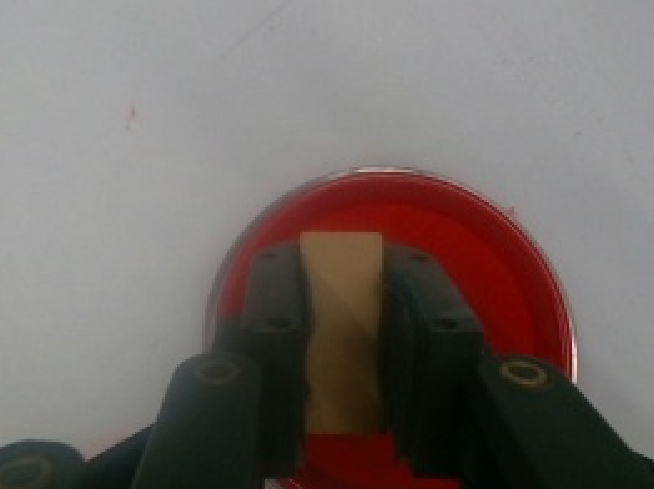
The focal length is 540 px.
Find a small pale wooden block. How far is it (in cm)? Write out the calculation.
Position in the image: (340, 255)
Opposite edges: (341, 233), (341, 432)
Size in the image = 432 - 233 = 199 px
Real size ≈ 3.5 cm
Depth = focal length × real size / size in the image = 540 × 3.5 / 199 = 9.5 cm
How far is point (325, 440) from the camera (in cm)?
9.4
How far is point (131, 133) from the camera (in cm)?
14.3
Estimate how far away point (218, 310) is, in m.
0.103
